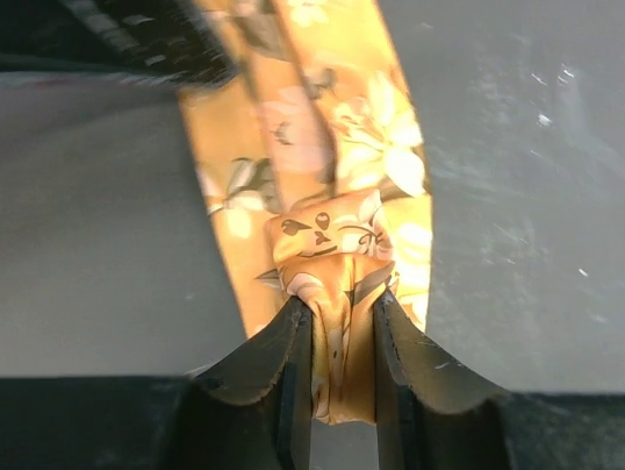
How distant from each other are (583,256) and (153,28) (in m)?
0.155

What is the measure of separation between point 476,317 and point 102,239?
5.35 inches

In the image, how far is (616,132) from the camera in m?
0.151

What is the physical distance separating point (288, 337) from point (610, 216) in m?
0.123

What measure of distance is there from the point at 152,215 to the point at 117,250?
0.059 feet

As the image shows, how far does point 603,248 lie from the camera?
15.0cm

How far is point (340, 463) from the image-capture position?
15.7 cm

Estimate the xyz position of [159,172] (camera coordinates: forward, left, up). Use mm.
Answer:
(166, 55, 22)

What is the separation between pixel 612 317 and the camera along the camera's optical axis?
14.9 cm

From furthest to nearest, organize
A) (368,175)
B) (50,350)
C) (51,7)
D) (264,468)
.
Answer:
1. (50,350)
2. (368,175)
3. (51,7)
4. (264,468)

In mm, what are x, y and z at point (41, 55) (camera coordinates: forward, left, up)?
(119, 68, 45)

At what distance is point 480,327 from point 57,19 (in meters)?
0.154

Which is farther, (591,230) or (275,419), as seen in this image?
(591,230)

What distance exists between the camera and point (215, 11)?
6.41 inches

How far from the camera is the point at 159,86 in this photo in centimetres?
16.7

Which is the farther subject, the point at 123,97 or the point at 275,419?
the point at 123,97

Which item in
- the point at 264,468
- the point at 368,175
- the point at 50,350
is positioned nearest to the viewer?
the point at 264,468

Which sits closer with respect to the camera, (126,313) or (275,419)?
(275,419)

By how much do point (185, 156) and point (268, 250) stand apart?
46 millimetres

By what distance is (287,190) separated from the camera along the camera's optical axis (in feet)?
0.511

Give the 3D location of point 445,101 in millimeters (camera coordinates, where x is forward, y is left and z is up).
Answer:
(157, -47, 47)

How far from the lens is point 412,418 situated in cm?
7.0

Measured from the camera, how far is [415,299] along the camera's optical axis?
15.2cm
